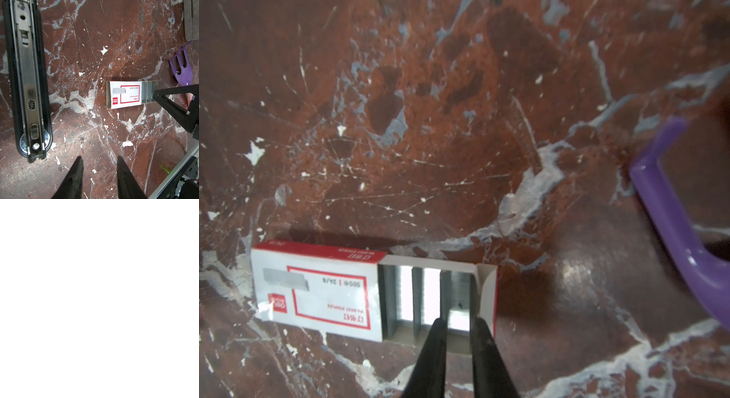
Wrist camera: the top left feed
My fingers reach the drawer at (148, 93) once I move 9.4 centimetres right, 0.3 centimetres up and 13.0 centimetres forward.
